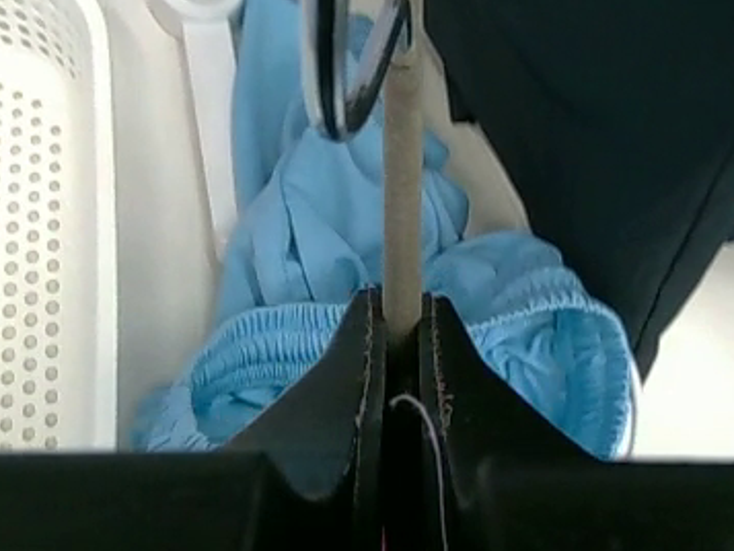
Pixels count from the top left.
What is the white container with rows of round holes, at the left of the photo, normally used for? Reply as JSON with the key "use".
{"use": "holding or carrying items"}

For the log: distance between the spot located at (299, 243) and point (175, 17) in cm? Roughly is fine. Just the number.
18

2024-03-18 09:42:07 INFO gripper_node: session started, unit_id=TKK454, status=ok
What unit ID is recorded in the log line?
The unit ID is TKK454.

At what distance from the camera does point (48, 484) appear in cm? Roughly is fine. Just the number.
4

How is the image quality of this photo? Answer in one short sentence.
The photo is a bit soft and grainy, with a bright, washed-out patch at the right.

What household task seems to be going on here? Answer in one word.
Laundry

